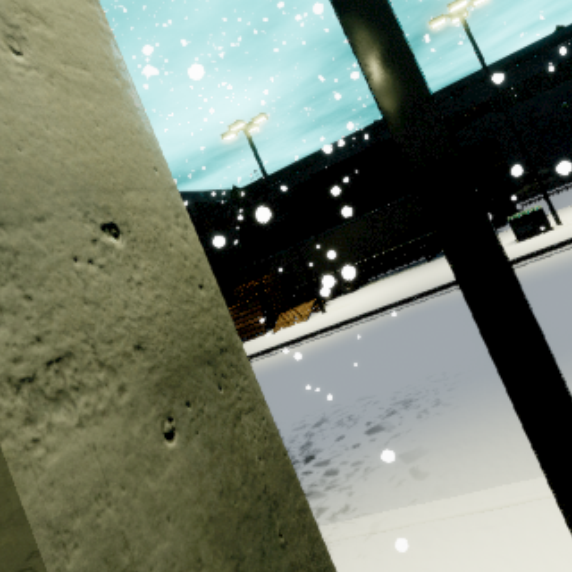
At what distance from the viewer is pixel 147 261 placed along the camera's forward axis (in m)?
1.46

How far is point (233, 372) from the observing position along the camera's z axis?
1653mm

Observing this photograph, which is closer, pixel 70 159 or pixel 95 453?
pixel 95 453

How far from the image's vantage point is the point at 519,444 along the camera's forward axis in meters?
7.62

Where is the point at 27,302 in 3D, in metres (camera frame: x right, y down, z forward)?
(-0.49, 0.03, 1.06)

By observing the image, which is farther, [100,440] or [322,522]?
[322,522]

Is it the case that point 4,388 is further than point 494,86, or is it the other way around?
point 494,86

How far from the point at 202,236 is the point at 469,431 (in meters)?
36.2

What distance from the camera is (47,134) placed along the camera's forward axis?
4.16 feet

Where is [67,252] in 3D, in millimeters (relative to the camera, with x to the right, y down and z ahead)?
(-473, -75, 1200)

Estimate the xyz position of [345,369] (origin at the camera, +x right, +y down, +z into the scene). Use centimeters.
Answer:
(153, 211, 1564)

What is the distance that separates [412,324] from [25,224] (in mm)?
17283

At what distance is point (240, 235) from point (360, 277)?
18769mm

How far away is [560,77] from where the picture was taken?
143ft

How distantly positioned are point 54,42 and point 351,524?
20.6 ft

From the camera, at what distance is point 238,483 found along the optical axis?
1.49 meters

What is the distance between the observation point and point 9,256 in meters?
1.06

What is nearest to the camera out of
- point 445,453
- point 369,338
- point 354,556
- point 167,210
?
point 167,210

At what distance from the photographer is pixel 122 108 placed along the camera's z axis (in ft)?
5.27

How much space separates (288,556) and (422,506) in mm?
5263

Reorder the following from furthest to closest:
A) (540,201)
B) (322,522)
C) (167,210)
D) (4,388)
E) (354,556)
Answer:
(540,201), (322,522), (354,556), (167,210), (4,388)

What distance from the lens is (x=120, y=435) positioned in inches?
46.0

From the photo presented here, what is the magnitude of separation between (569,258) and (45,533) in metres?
19.1
